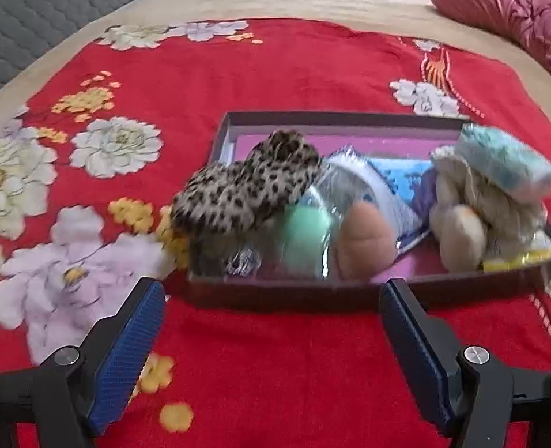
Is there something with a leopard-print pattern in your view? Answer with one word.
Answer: Yes
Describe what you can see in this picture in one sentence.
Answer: Two dark gripper fingers are in front of an open box with a pink interior, which holds a leopard-print item, soft toys and plastic-wrapped items, on red floral fabric.
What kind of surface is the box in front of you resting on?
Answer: The box is resting on red fabric with a floral pattern.
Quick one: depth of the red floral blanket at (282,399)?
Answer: 196 millimeters
